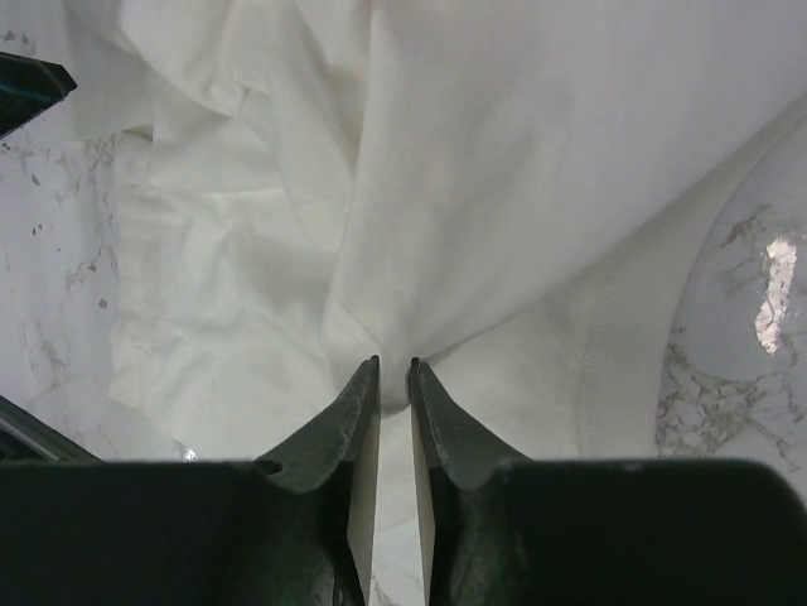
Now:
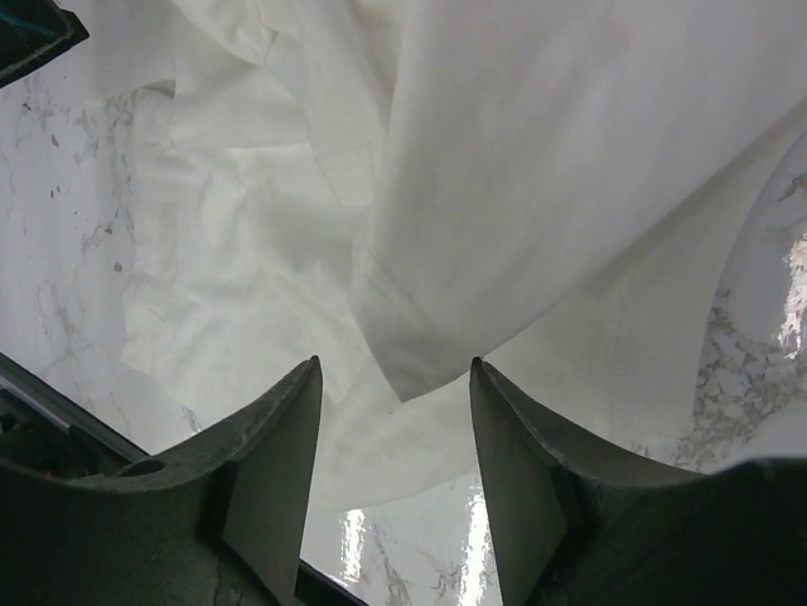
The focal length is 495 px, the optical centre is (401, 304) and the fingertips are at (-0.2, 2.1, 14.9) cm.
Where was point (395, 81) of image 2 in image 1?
[362, 136]
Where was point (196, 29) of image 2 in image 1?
[170, 85]
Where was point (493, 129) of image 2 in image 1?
[450, 184]
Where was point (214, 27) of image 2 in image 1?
[188, 83]
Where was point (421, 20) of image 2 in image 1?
[383, 82]
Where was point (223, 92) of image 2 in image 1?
[200, 140]
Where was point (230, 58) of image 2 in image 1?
[204, 110]
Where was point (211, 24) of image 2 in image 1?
[184, 81]
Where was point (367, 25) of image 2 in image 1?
[334, 84]
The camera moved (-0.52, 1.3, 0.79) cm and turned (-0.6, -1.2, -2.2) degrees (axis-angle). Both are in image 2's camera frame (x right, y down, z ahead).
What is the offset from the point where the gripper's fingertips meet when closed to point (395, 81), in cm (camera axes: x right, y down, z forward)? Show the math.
In image 1: (362, 136)
Lens distortion: small
Without the rotation = (362, 136) rotated by (0.6, 1.2, 2.2) degrees = (379, 129)
Shift in y = 129 - 81 = 48 px
Pixels from centre = 129 - 304 = -175 px
Depth = (focal length * move down - pixels from centre * move ahead) / shift = (495 * 1.3 - (-175) * 0.79) / 48 = (643.5 - (-138.25)) / 48 = 781.75 / 48 = 16.3 cm
Right of the camera = (x - centre x) * depth / focal length = (395 - 401) * 16.3 / 495 = -0.2 cm
Down from the camera = (y - centre y) * depth / focal length = (81 - 304) * 16.3 / 495 = -7.3 cm
From the fingertips = (right, down, depth) - fingertips = (-0.2, -7.3, 16.3) - (-0.2, 2.1, 14.9) = (0.0, -9.4, 1.4) cm
Between the fingers? no
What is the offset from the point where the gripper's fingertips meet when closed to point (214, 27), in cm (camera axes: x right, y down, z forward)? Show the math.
In image 1: (188, 83)
Lens distortion: small
Without the rotation = (188, 83) rotated by (0.6, 1.2, 2.2) degrees = (208, 71)
Shift in y = 71 - 27 = 44 px
Pixels from centre = 71 - 304 = -233 px
Depth = (focal length * move down - pixels from centre * move ahead) / shift = (495 * 1.3 - (-233) * 0.79) / 44 = (643.5 - (-184.07)) / 44 = 827.57 / 44 = 18.8 cm
Right of the camera: about -7.2 cm
Down from the camera: about -10.7 cm
From the fingertips = (right, down, depth) - fingertips = (-7.2, -10.7, 18.8) - (-0.2, 2.1, 14.9) = (-7.0, -12.8, 3.9) cm
Between the fingers? no
